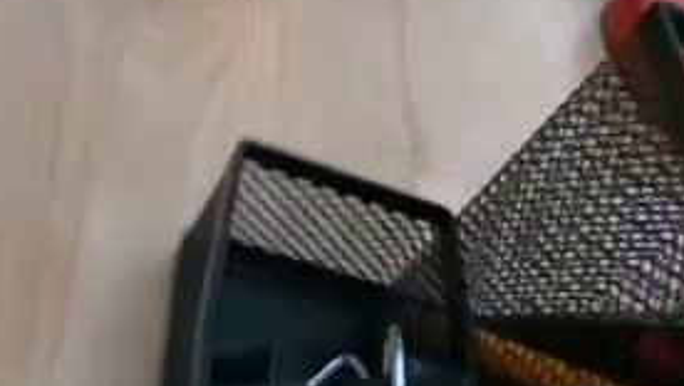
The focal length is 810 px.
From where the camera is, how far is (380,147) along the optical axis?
0.824ft

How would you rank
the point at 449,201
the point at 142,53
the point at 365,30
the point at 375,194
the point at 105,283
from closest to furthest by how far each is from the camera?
the point at 105,283 → the point at 375,194 → the point at 142,53 → the point at 449,201 → the point at 365,30

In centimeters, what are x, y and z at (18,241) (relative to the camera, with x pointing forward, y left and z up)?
(16.8, 6.9, -1.0)

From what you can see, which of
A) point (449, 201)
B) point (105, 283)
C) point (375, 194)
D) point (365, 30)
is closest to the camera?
point (105, 283)

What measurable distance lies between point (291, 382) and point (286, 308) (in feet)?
0.065

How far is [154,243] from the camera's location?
18.6cm

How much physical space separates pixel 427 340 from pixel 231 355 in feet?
0.165

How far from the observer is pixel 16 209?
0.568ft

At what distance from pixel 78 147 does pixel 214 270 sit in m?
0.056

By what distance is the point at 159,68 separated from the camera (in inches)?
8.84

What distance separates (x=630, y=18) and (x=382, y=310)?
0.242 metres

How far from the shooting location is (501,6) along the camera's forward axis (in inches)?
13.97

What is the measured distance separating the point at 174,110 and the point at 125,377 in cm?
8.2

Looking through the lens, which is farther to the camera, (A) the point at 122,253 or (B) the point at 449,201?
(B) the point at 449,201

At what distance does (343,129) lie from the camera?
9.74 inches

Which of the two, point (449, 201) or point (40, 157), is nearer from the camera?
point (40, 157)

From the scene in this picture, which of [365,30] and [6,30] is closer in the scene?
[6,30]

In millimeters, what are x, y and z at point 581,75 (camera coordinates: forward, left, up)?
(354, -102, 49)

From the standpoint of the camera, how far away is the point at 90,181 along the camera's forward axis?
18.8 cm

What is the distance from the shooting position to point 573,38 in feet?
1.218

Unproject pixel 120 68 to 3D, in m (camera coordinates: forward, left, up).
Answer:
(0.217, 0.060, 0.033)

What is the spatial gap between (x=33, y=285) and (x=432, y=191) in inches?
5.04

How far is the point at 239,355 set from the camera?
174 millimetres
